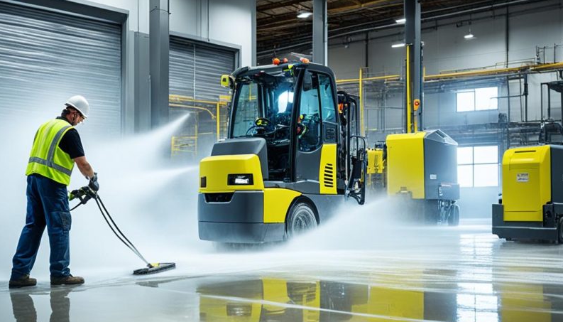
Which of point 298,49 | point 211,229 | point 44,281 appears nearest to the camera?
point 44,281

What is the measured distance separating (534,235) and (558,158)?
144cm

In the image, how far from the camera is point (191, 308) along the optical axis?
433 cm

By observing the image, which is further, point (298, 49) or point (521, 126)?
point (298, 49)

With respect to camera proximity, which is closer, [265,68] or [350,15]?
[265,68]

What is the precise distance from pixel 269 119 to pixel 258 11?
1683 centimetres

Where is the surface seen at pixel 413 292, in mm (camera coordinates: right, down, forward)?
(1066, 1061, 5035)

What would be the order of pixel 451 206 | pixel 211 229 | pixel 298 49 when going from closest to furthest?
1. pixel 211 229
2. pixel 451 206
3. pixel 298 49

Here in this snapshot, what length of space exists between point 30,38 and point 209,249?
5.22 metres

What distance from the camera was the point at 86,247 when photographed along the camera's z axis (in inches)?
324

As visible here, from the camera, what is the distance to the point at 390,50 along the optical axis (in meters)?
27.7

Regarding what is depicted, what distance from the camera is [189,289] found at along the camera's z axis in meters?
5.32

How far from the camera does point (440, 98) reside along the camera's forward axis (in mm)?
26560

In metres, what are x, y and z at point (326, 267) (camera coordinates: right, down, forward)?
(0.50, 1.20, 6.99)

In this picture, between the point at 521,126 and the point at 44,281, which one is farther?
the point at 521,126

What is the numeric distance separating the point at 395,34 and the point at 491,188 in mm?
7996

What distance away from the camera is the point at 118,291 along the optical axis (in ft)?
17.2

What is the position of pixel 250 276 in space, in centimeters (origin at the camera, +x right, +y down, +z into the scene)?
(-31, 117, 631)

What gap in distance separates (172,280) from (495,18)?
73.7 ft

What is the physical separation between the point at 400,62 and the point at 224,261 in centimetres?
2085

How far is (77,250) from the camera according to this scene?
8.05 metres

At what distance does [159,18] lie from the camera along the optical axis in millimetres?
11818

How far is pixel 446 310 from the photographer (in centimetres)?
420
